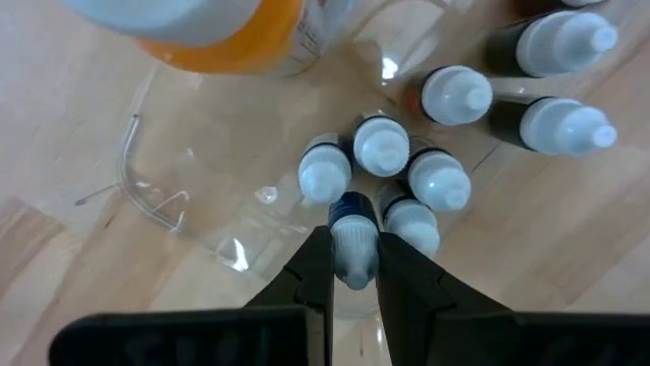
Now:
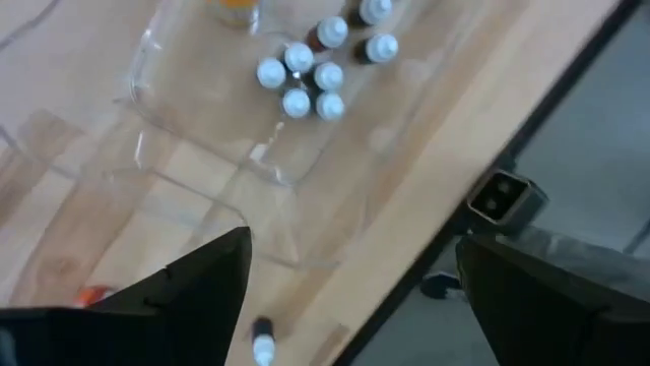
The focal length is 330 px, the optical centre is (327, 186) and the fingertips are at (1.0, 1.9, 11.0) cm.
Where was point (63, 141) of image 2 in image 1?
[37, 246]
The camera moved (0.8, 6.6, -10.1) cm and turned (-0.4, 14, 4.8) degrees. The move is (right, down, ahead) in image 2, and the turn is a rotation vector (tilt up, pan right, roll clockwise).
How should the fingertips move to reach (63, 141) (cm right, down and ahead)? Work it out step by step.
Same point in image 1: (37, 246)
Lens distortion: small
Corrected for the turn = (37, 246) rotated by (0.4, -14, -4.8) degrees = (-140, 298)
Disparity in x = -140 - 63 = -203 px
Pixels from centre = -140 - 327 = -467 px
Depth = (focal length * move right - pixels from centre * move ahead) / disparity = (330 * 0.8 - (-467) * (-10.1)) / (-203) = (264 - 4716.7) / (-203) = -4452.7 / (-203) = 21.9 cm
Right of the camera ~ -17.8 cm
Down from the camera ~ -3.0 cm
From the fingertips = (right, down, depth) - fingertips = (-17.8, -3.0, 21.9) - (1.0, 1.9, 11.0) = (-18.8, -4.9, 10.9) cm
Between the fingers? no
